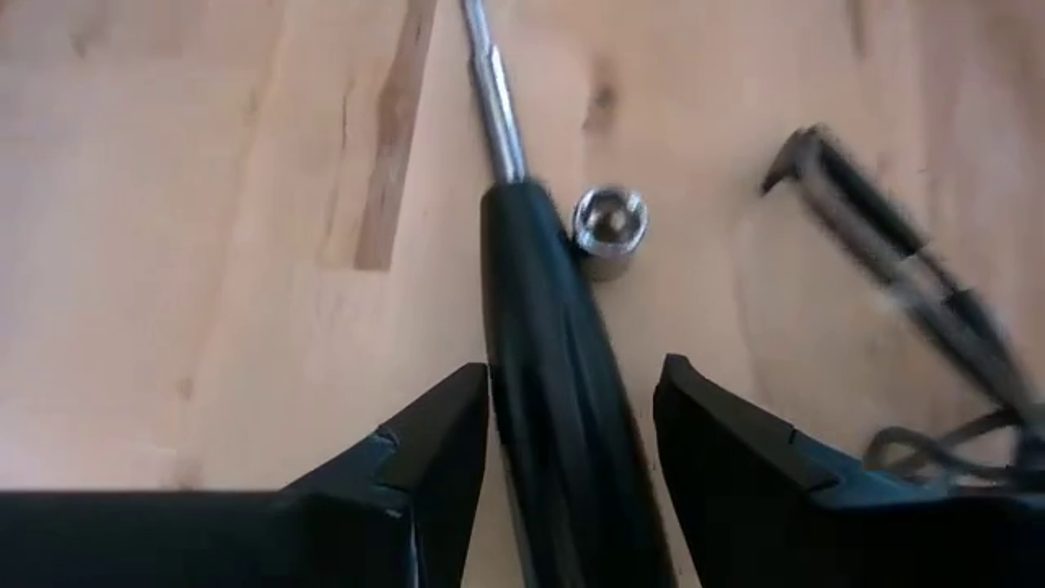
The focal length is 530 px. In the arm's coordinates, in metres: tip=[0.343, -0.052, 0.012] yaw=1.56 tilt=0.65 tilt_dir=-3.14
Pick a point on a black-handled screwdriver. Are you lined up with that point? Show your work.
Black-handled screwdriver: pixel (555, 410)
Spot straight below the gripper: (575, 391)
Gap right in the picture ≈ -0.005 m
Gap up in the picture ≈ -0.005 m
Picture right, in the arm's axes = (cos(yaw), sin(yaw)) = (cos(1.56), sin(1.56)) = (0.011, 1.000)
Picture up, in the arm's axes = (-sin(yaw), cos(yaw)) = (-1.000, 0.011)
Move = gap right × picture right + gap up × picture up = -0.005 × (0.011, 1.000) + (-0.005) × (-1.000, 0.011) = (0.005, -0.005) m
New position = tip + move = (0.343, -0.052) + (0.005, -0.005) = (0.348, -0.057) m
Distance to move = √(0.005² + (-0.005)²) = 0.007 m
Lined up (within 0.02 m)? 0.007 < 0.02, so yes
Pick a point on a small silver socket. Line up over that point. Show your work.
Small silver socket: pixel (608, 221)
Spot straight below the gripper: (575, 391)
Gap right in the picture ≈ 0.008 m
Gap up in the picture ≈ 0.036 m
Picture right, in the arm's axes = (cos(yaw), sin(yaw)) = (cos(1.56), sin(1.56)) = (0.011, 1.000)
Picture up, in the arm's axes = (-sin(yaw), cos(yaw)) = (-1.000, 0.011)
Move = gap right × picture right + gap up × picture up = 0.008 × (0.011, 1.000) + 0.036 × (-1.000, 0.011) = (-0.036, 0.008) m
New position = tip + move = (0.343, -0.052) + (-0.036, 0.008) = (0.307, -0.044) m
Distance to move = √((-0.036)² + 0.008²) = 0.037 m
Lined up already (within 0.02 m)? 0.037 ≥ 0.02, so no
